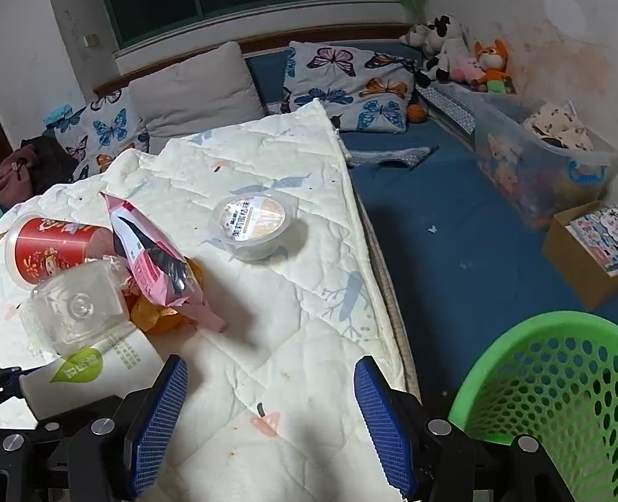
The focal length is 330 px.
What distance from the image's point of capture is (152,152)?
147.4 centimetres

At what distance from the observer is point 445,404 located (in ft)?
1.49

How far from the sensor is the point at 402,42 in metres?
1.37

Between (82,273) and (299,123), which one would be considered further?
(299,123)

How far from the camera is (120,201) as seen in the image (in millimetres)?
215

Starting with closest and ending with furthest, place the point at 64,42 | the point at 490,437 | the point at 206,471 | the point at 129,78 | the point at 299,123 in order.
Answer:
the point at 206,471, the point at 490,437, the point at 299,123, the point at 64,42, the point at 129,78

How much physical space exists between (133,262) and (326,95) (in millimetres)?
1380

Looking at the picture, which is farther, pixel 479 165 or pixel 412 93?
pixel 412 93

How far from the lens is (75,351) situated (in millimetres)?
144

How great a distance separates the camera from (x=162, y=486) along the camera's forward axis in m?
0.14

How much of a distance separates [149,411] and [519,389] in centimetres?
36.3

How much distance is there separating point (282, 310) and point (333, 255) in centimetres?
6.7

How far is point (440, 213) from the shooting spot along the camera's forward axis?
80.9cm

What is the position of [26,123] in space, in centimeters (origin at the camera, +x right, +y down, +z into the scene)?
(-185.2, -93.6, 145.5)

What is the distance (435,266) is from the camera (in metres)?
0.68

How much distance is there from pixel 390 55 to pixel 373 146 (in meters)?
0.57

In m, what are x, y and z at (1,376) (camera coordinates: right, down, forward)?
(-0.195, 0.076, 0.126)

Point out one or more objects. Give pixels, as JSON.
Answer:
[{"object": "green basket", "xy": [586, 413]}]
